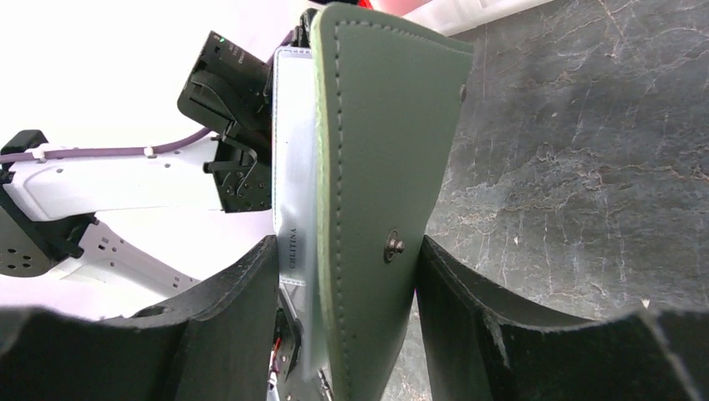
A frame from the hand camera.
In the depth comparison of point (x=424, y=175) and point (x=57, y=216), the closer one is point (x=424, y=175).
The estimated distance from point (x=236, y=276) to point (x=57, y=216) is 35.0 cm.
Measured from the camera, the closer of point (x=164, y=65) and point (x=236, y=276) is point (x=236, y=276).
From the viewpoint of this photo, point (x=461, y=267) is 10.6 cm away.
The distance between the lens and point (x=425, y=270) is 12.3 cm.
